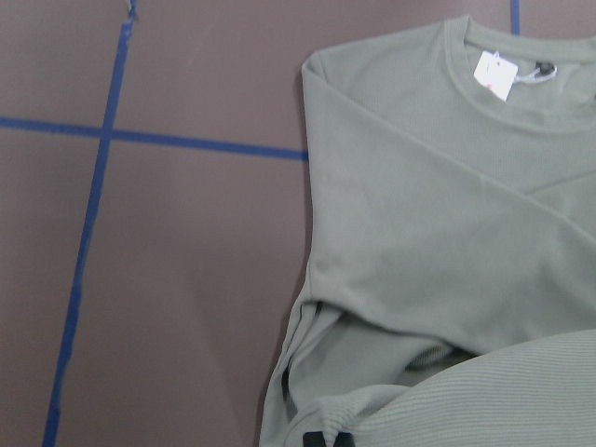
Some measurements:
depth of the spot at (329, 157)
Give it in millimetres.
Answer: 407 millimetres
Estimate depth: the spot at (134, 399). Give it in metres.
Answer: 0.348 metres
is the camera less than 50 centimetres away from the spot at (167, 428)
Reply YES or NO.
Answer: YES
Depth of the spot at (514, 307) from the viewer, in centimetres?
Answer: 39.5 centimetres
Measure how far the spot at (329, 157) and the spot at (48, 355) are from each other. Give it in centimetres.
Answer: 29.2 centimetres
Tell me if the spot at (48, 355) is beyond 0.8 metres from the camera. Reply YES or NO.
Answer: NO
